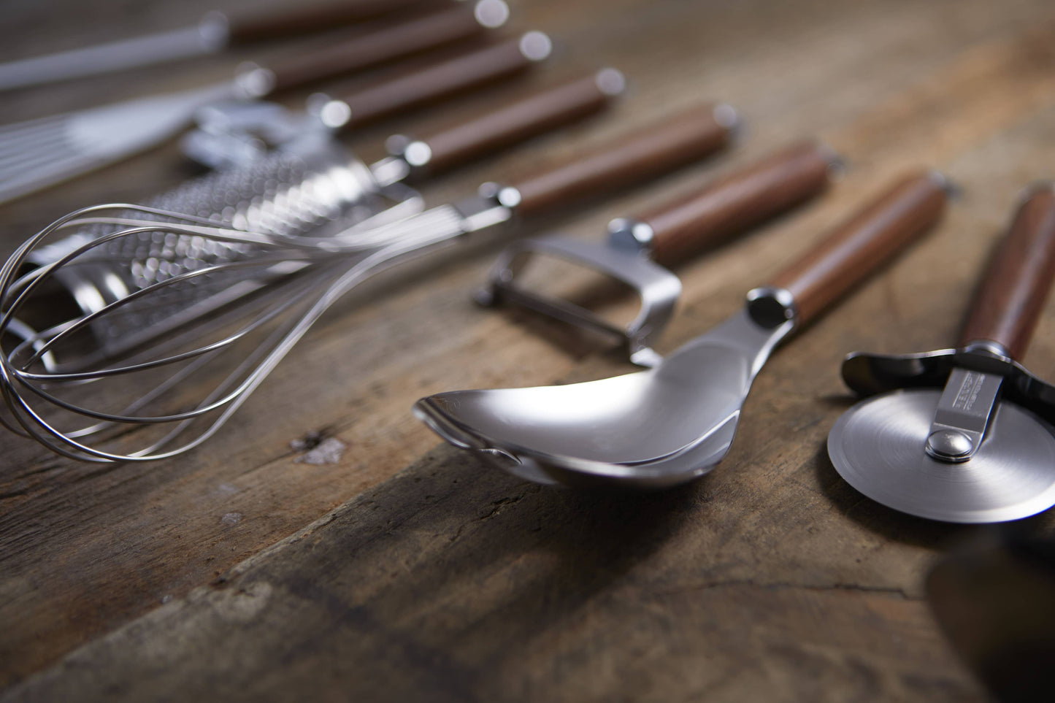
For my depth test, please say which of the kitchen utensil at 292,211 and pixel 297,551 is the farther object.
The kitchen utensil at 292,211, it's more distant.

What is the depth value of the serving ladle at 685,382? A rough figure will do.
0.33 m or so.

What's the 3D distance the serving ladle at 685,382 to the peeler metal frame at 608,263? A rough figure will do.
They're about 0.06 m apart.

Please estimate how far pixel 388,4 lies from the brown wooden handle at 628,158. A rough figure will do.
0.20 m or so.

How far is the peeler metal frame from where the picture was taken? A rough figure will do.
The camera is 0.37 m from the peeler metal frame.

